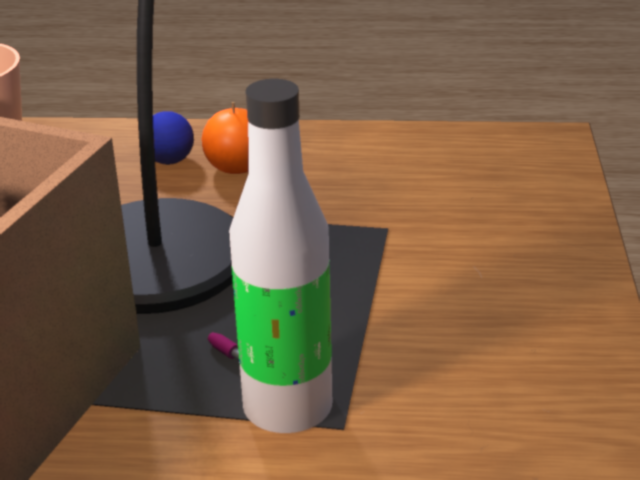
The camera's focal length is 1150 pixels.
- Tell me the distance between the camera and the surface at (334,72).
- around 113 in
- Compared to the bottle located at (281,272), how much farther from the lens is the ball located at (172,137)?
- around 14 in
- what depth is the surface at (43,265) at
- around 27 in
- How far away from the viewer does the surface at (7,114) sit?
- around 39 in
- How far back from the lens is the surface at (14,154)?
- around 30 in
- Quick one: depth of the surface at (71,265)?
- around 28 in
